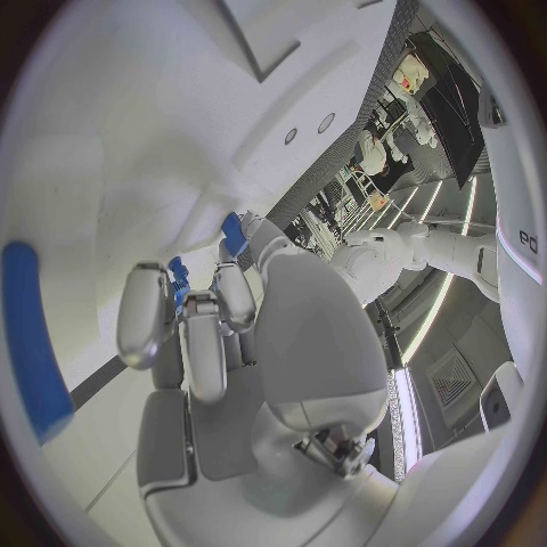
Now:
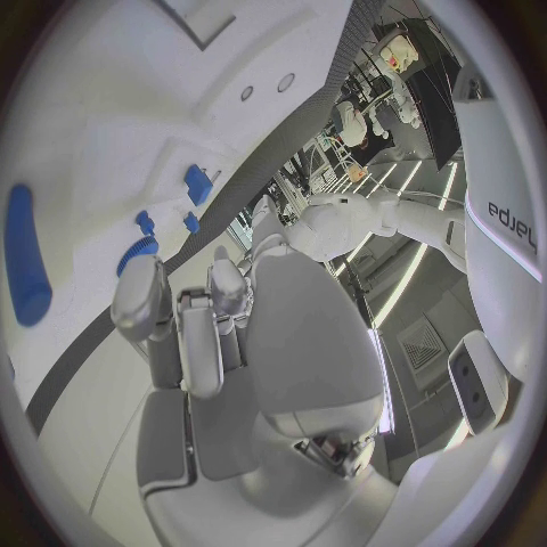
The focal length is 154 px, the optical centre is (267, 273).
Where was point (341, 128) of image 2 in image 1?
[361, 157]
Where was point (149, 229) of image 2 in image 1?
[182, 278]
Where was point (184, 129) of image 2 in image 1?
[224, 175]
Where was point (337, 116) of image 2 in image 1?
[357, 146]
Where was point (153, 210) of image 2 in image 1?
[187, 256]
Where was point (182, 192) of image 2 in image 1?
[218, 237]
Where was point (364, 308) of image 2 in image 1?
[394, 346]
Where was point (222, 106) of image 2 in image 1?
[265, 150]
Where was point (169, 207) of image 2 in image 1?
[204, 253]
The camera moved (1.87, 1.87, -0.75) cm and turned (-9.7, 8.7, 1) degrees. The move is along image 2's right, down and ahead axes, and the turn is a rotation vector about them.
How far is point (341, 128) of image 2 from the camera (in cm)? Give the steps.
In image 1: (361, 157)
Lens distortion: too large to triangulate
Estimated depth ≈ 148.8 cm
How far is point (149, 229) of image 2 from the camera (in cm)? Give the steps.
In image 1: (182, 278)
Lens distortion: too large to triangulate
Estimated depth ≈ 12.3 cm
